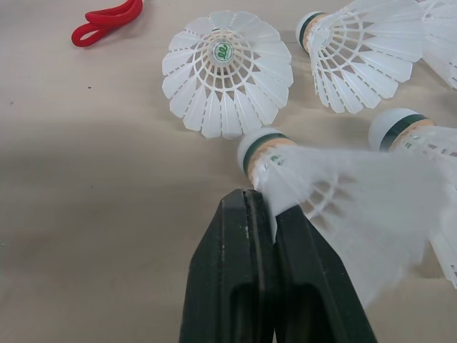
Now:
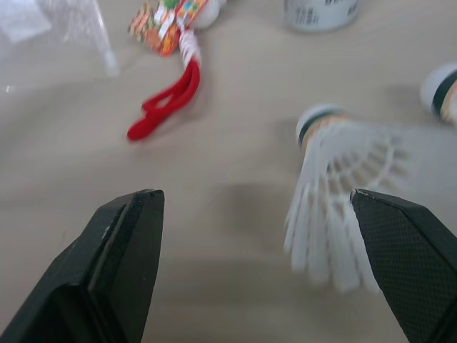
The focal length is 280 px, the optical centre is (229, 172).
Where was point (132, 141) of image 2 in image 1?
[76, 47]
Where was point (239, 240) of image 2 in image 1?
[149, 111]
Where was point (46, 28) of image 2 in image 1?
out of view
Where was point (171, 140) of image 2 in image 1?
[110, 49]
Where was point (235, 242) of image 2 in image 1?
[146, 112]
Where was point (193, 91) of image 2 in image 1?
[133, 14]
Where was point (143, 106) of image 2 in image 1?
[88, 17]
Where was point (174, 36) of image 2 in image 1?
out of view
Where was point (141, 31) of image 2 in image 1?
out of view
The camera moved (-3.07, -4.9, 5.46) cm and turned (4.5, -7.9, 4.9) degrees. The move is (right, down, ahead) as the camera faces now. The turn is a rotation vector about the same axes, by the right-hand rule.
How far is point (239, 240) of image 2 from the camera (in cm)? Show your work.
Match in image 1: (149, 111)
Lens distortion: small
Without the rotation = (149, 111) rotated by (-4.5, 7.9, -4.9) degrees = (186, 140)
Disparity in y = 140 - 240 = -100 px
Pixels from centre = 140 - 172 = -32 px
Depth = (focal length * move down - pixels from centre * move ahead) / disparity = (280 * (-4.9) - (-32) * 5.46) / (-100) = (-1372 - (-174.72)) / (-100) = -1197.28 / (-100) = 12.0 cm
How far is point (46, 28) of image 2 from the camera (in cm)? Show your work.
Match in image 1: out of view, so can't triangulate
Estimated depth ~ 23.2 cm
